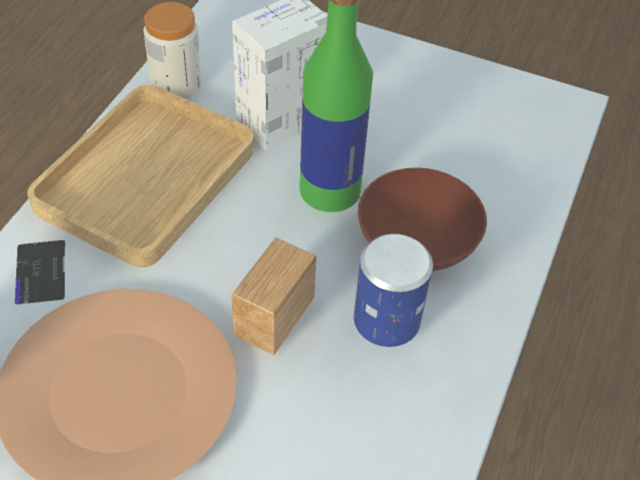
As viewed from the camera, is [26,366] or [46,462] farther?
[26,366]

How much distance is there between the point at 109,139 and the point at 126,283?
230 millimetres

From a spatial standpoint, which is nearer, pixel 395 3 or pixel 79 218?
pixel 79 218

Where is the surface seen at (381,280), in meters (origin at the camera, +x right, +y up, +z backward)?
(0.061, -0.040, -0.931)

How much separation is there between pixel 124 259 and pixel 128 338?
0.354 feet

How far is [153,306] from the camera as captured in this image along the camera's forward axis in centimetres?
101.8

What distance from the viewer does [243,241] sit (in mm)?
1097

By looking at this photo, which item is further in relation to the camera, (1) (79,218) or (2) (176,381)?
(1) (79,218)

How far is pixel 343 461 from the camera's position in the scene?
92.5cm

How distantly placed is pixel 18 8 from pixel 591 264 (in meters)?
1.53

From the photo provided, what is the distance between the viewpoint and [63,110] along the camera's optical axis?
6.984 ft

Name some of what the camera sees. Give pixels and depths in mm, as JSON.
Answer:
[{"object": "tray", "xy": [142, 174], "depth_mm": 1155}, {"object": "can", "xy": [392, 289], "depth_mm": 928}]

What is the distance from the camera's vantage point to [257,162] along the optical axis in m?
1.18

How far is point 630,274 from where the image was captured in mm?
1889

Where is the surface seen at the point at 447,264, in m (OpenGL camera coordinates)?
(0.141, -0.027, -1.031)

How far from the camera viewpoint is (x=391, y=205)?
1124 mm

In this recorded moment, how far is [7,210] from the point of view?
76.13 inches

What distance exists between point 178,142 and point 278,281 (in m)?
0.31
